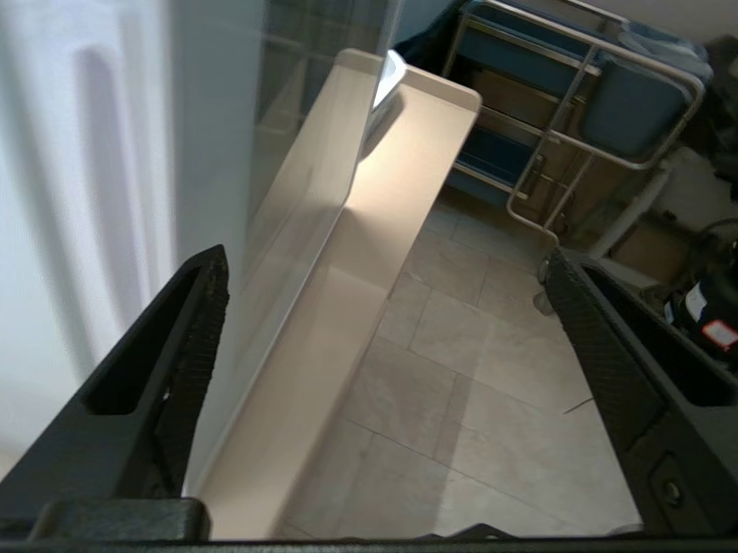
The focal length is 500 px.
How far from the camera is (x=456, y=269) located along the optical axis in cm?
198.0

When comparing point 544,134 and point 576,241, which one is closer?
point 544,134

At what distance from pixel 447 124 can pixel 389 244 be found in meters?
0.349

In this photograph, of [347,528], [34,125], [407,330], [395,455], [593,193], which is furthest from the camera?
[593,193]

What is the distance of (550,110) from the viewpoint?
174.9 centimetres

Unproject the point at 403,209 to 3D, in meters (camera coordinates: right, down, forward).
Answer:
(0.043, -0.084, 0.632)

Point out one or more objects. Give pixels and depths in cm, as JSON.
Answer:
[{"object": "metal cart", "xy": [586, 99], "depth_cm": 167.6}]

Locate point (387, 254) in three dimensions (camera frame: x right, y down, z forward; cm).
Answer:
(2.0, -2.5, 56.3)

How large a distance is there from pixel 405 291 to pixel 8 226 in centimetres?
167.4

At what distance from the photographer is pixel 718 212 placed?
168.5cm

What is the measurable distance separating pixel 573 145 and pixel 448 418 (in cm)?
105.5

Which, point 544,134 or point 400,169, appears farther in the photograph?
point 544,134

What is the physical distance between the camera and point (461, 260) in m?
2.023

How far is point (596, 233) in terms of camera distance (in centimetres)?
199.7

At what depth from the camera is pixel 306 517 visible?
3.985 ft

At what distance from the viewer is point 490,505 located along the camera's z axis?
139.3 cm

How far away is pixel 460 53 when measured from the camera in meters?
1.666

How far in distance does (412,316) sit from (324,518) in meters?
0.743
